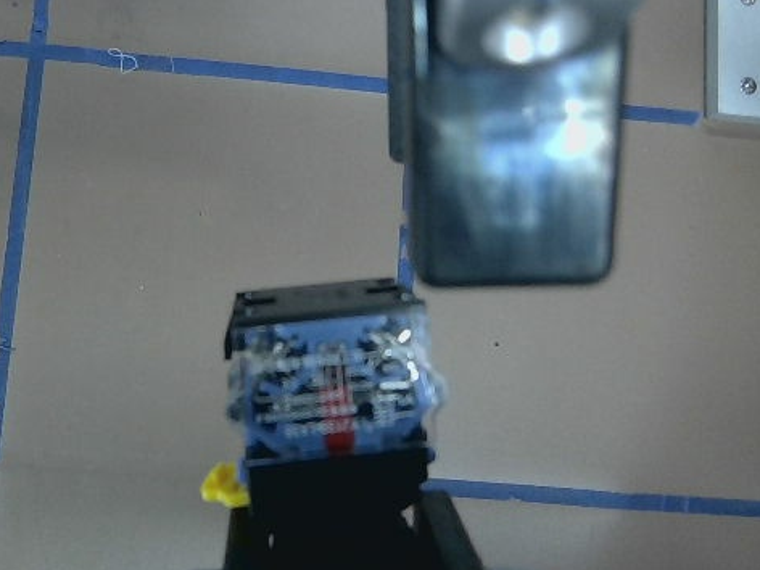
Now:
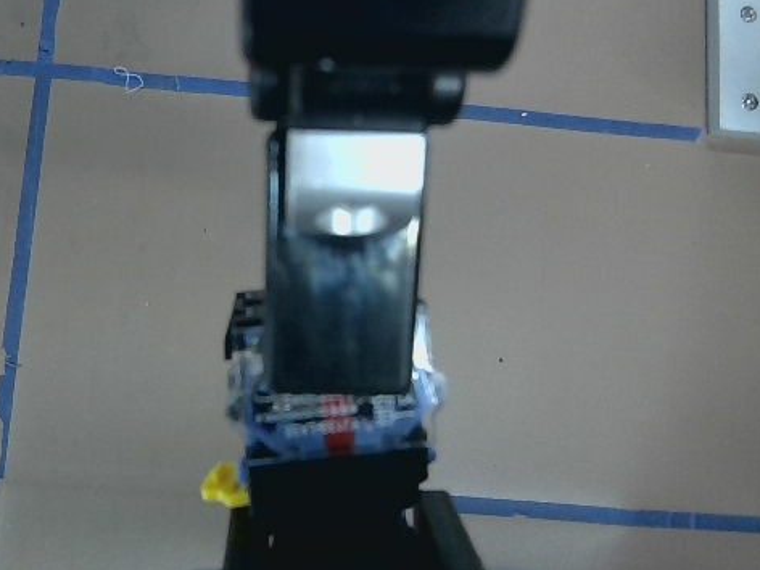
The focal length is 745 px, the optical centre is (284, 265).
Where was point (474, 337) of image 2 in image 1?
[470, 321]
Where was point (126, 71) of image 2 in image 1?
[120, 52]
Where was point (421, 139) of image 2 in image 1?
moved
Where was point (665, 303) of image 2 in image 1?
[662, 288]
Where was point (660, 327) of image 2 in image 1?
[657, 312]
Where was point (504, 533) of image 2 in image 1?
[499, 517]
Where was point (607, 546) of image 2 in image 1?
[602, 530]
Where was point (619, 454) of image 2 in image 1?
[614, 439]
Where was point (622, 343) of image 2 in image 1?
[618, 328]
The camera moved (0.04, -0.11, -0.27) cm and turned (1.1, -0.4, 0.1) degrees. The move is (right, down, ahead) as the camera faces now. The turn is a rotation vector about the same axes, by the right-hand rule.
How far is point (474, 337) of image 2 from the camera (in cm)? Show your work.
Match in image 1: (470, 321)
Lens distortion: small
With the camera's turn undone = (470, 321) rotated by (-1.1, 0.4, -0.1) degrees = (476, 335)
Parallax in x = 476 - 474 = 2 px, too small to triangulate
Depth: about 46.2 cm
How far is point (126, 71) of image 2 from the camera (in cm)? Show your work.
Match in image 1: (120, 52)
Lens distortion: small
With the camera's turn undone = (120, 52) rotated by (-1.1, 0.4, -0.1) degrees = (126, 68)
Parallax in y = 68 - 71 = -3 px, too small to triangulate
Depth: about 47.1 cm
